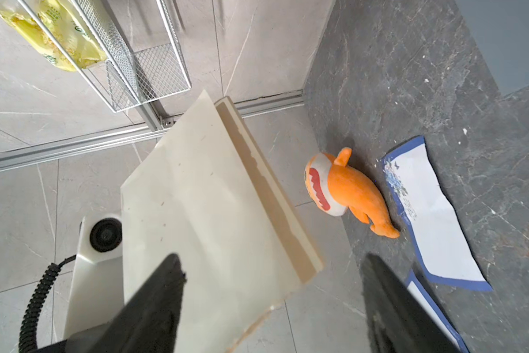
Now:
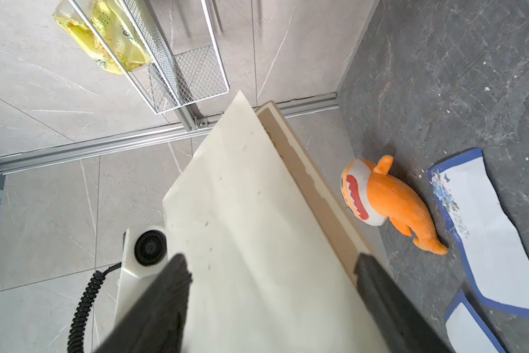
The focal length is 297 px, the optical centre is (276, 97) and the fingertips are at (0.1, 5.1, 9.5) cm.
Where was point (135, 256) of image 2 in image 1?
[91, 243]
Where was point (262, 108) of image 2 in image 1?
[220, 102]
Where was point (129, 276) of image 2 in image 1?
[84, 262]
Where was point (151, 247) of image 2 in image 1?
[107, 234]
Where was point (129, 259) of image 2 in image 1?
[84, 246]
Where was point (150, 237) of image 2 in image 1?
[105, 225]
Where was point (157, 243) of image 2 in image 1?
[113, 230]
